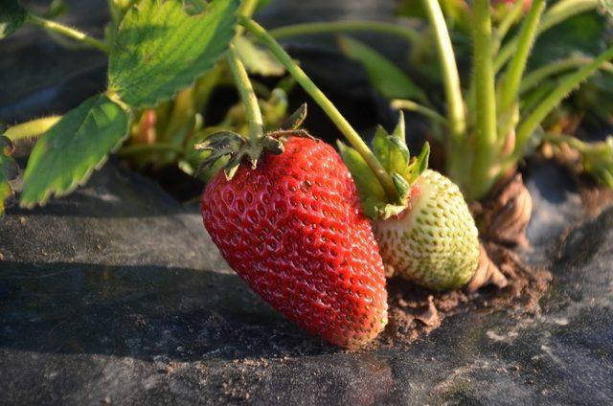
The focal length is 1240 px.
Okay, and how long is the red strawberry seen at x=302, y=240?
Around 0.05 meters

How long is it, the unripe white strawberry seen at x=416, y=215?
Around 0.04 meters

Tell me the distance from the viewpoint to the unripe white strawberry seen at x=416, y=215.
Around 0.29 meters

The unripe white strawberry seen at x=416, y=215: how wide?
Around 0.02 meters

